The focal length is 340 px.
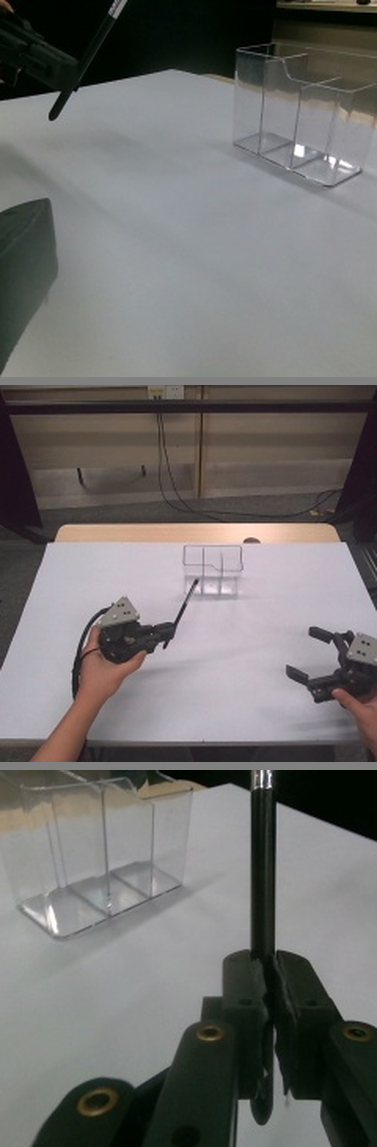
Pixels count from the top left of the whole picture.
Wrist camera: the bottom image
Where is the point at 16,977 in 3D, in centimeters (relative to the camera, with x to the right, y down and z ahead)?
(-10.2, 1.2, 21.8)

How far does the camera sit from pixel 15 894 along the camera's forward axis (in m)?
0.259

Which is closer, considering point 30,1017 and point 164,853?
point 30,1017

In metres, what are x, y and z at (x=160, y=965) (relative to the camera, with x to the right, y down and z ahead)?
(-0.018, 0.005, 0.238)

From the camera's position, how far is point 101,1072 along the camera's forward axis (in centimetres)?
17.7

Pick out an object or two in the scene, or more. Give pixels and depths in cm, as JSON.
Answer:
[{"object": "pen", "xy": [261, 864], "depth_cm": 8.3}]

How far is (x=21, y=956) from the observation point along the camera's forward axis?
0.232 m

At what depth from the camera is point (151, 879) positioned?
0.279 m

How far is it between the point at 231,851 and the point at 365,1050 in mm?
350

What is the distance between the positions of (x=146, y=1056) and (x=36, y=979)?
0.283 feet

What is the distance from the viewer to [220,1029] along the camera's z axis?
70mm

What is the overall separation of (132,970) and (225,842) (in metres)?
0.232

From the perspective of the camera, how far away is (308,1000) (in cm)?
7.5

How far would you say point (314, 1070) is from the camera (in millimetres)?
75

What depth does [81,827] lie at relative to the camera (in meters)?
0.210

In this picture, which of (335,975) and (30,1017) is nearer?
(30,1017)

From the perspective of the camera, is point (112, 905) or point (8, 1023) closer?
point (8, 1023)

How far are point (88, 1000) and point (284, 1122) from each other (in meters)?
0.129
